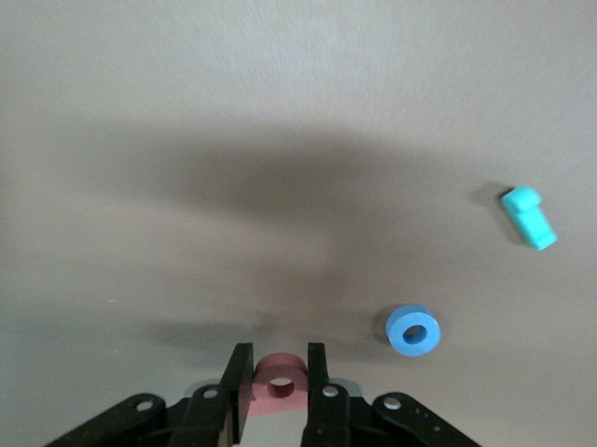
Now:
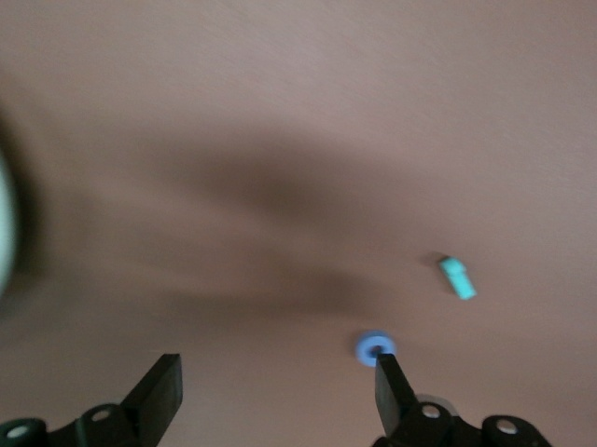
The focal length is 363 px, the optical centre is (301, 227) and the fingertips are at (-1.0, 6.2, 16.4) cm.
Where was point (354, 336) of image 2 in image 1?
[383, 315]
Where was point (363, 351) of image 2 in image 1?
[399, 335]
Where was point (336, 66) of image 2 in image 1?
out of view
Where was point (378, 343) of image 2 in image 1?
[418, 323]
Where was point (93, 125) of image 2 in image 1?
out of view
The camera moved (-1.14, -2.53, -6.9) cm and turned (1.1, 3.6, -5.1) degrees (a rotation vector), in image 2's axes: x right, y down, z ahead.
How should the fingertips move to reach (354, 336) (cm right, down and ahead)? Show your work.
Match in image 1: (383, 315)
Lens distortion: small
Without the rotation = (383, 315) rotated by (-1.1, -3.6, 5.1) degrees = (351, 327)
Shift in y = 327 - 336 = -9 px, too small to triangulate
Estimated depth ≈ 24.5 cm
Right of the camera = (x - centre x) · depth / focal length = (354 - 301) · 24.5 / 363 = 3.6 cm
Down from the camera = (y - centre y) · depth / focal length = (336 - 227) · 24.5 / 363 = 7.4 cm
Offset = (right, down, depth) - fingertips = (3.6, 7.4, 24.5) - (-1.0, 6.2, 16.4) = (4.6, 1.2, 8.1) cm
Would closing now pinch that exact spot? no
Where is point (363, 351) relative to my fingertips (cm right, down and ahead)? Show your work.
Match in image 1: (399, 335)
Lens distortion: small
Without the rotation = (399, 335) rotated by (-1.1, -3.6, 5.1) degrees = (365, 348)
Shift in y = 348 - 351 = -3 px, too small to triangulate
Estimated depth ≈ 24.2 cm
Right of the camera = (x - centre x) · depth / focal length = (363 - 301) · 24.2 / 363 = 4.1 cm
Down from the camera = (y - centre y) · depth / focal length = (351 - 227) · 24.2 / 363 = 8.3 cm
Offset = (right, down, depth) - fingertips = (4.1, 8.3, 24.2) - (-1.0, 6.2, 16.4) = (5.1, 2.1, 7.8) cm
Would closing now pinch that exact spot? no
